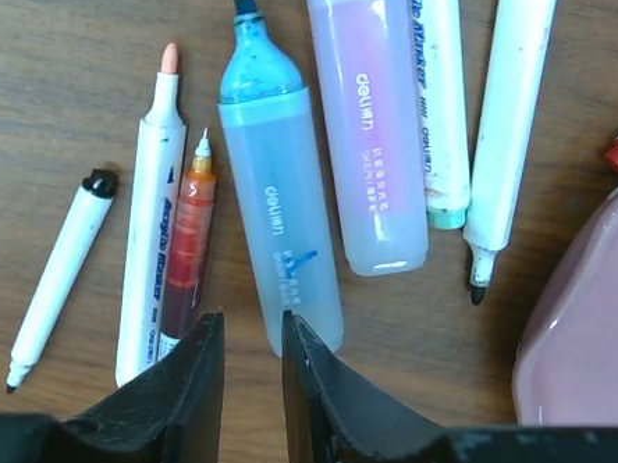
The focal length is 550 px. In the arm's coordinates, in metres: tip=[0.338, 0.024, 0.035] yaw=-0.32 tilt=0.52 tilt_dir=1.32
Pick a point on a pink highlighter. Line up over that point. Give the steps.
Pink highlighter: at (363, 98)
Spot straight below the gripper: (255, 286)
Gap right in the picture ≈ 0.029 m
Gap up in the picture ≈ 0.059 m
Picture right, in the arm's axes = (cos(yaw), sin(yaw)) = (cos(-0.32), sin(-0.32)) = (0.949, -0.315)
Picture up, in the arm's axes = (-sin(yaw), cos(yaw)) = (0.315, 0.949)
Move = gap right × picture right + gap up × picture up = 0.029 × (0.949, -0.315) + 0.059 × (0.315, 0.949) = (0.046, 0.047) m
Target = tip + move = (0.338, 0.024) + (0.046, 0.047) = (0.384, 0.071) m
Length of the move = √(0.046² + 0.047²) = 0.066 m
Already lined up (within 0.02 m)? 0.066 ≥ 0.02, so no
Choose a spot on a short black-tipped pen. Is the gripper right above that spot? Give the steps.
Short black-tipped pen: at (64, 271)
Spot straight below the gripper: (255, 286)
Gap right in the picture ≈ -0.058 m
Gap up in the picture ≈ 0.007 m
Picture right, in the arm's axes = (cos(yaw), sin(yaw)) = (cos(-0.32), sin(-0.32)) = (0.949, -0.315)
Picture up, in the arm's axes = (-sin(yaw), cos(yaw)) = (0.315, 0.949)
Move = gap right × picture right + gap up × picture up = -0.058 × (0.949, -0.315) + 0.007 × (0.315, 0.949) = (-0.053, 0.025) m
Target = tip + move = (0.338, 0.024) + (-0.053, 0.025) = (0.285, 0.049) m
Length of the move = √((-0.053)² + 0.025²) = 0.059 m
Lined up (within 0.02 m)? 0.059 ≥ 0.02, so no
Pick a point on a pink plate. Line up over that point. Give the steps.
Pink plate: at (614, 320)
Spot straight below the gripper: (255, 286)
Gap right in the picture ≈ 0.106 m
Gap up in the picture ≈ -0.003 m
Picture right, in the arm's axes = (cos(yaw), sin(yaw)) = (cos(-0.32), sin(-0.32)) = (0.949, -0.315)
Picture up, in the arm's axes = (-sin(yaw), cos(yaw)) = (0.315, 0.949)
Move = gap right × picture right + gap up × picture up = 0.106 × (0.949, -0.315) + (-0.003) × (0.315, 0.949) = (0.100, -0.036) m
Target = tip + move = (0.338, 0.024) + (0.100, -0.036) = (0.438, -0.012) m
Length of the move = √(0.100² + (-0.036)²) = 0.106 m
Already lined up (within 0.02 m)? 0.106 ≥ 0.02, so no
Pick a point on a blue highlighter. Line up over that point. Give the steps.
Blue highlighter: at (280, 195)
Spot straight below the gripper: (255, 286)
Gap right in the picture ≈ 0.008 m
Gap up in the picture ≈ 0.034 m
Picture right, in the arm's axes = (cos(yaw), sin(yaw)) = (cos(-0.32), sin(-0.32)) = (0.949, -0.315)
Picture up, in the arm's axes = (-sin(yaw), cos(yaw)) = (0.315, 0.949)
Move = gap right × picture right + gap up × picture up = 0.008 × (0.949, -0.315) + 0.034 × (0.315, 0.949) = (0.018, 0.030) m
Target = tip + move = (0.338, 0.024) + (0.018, 0.030) = (0.356, 0.054) m
Length of the move = √(0.018² + 0.030²) = 0.035 m
Already lined up (within 0.02 m)? 0.035 ≥ 0.02, so no
